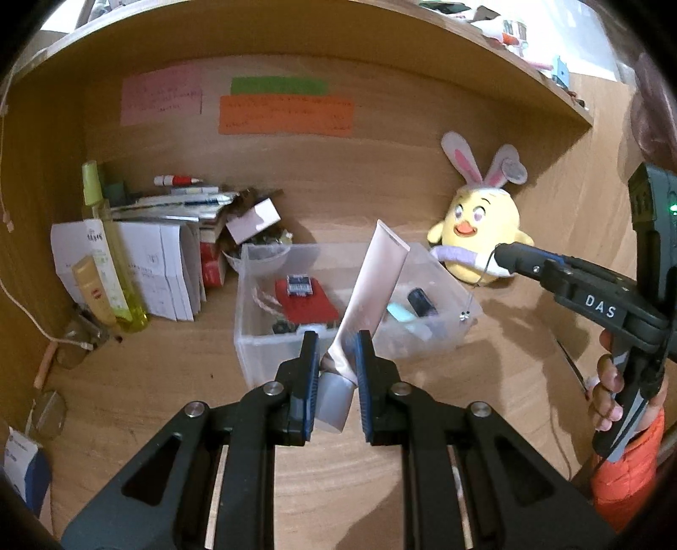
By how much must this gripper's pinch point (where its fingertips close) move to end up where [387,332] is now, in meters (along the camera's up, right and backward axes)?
(-0.020, 0.047, -0.102)

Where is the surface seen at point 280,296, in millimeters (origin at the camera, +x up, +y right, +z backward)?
(-27, -65, -296)

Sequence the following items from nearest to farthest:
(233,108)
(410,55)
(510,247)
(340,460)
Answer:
1. (510,247)
2. (340,460)
3. (410,55)
4. (233,108)

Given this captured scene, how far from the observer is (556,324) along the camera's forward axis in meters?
0.326

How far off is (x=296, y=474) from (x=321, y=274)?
26.2cm

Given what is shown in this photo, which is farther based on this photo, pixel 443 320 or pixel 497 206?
pixel 497 206

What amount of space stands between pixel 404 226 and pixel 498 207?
0.621 ft

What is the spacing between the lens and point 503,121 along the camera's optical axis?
1.276 ft

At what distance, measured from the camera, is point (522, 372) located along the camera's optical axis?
267mm

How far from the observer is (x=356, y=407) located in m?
0.231

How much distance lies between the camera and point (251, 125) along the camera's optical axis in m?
0.329

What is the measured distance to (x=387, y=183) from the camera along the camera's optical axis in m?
0.434

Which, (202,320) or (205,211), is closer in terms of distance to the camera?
(205,211)

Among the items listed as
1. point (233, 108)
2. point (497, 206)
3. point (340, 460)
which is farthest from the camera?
point (497, 206)

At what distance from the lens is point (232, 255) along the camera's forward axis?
0.350 m

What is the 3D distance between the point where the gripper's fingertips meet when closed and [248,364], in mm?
120

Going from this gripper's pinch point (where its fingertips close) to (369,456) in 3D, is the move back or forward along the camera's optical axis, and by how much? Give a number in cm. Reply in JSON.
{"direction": "forward", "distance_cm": 5.6}

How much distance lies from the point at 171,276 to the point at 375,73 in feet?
1.350

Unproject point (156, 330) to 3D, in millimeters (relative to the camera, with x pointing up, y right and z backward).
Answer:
(-74, -233, -271)

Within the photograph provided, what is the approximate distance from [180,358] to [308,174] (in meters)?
0.324

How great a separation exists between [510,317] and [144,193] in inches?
25.51

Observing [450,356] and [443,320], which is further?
[450,356]

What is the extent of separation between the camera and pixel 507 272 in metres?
0.349

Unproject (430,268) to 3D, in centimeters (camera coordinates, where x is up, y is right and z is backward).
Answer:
(0.7, 13.3, -35.1)

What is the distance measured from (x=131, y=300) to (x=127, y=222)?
101 mm

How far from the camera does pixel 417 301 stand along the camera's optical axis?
0.344 m

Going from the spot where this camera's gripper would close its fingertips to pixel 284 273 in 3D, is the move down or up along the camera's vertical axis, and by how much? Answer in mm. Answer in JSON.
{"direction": "up", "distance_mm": 34}
